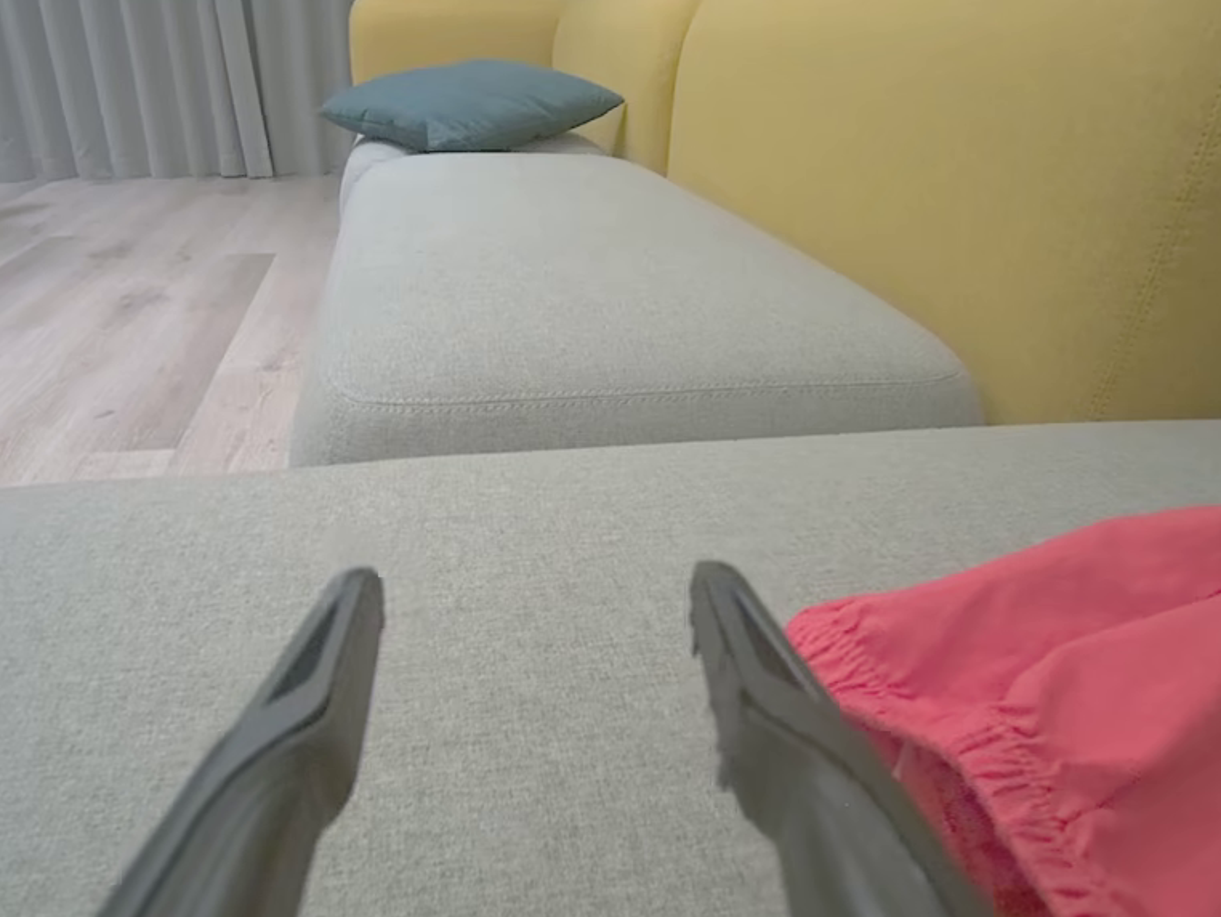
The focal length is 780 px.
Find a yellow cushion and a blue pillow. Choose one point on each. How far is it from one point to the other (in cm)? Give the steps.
Yellow cushion: at (1133, 129), depth ≈ 52.9 cm
Blue pillow: at (486, 105), depth ≈ 150.5 cm
Offset in the image plane ≈ 73.8 cm
Depth offset = 150.5 − 52.9 = 97.6 cm
Straight-line distance = √(offset in the image plane² + depth offset²) = √(73.8² + 97.6²) = 122.4 cm
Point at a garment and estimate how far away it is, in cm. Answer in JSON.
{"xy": [1212, 701], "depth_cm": 15.9}
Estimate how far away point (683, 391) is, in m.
0.58
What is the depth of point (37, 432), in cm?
123.9
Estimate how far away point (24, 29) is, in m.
2.94
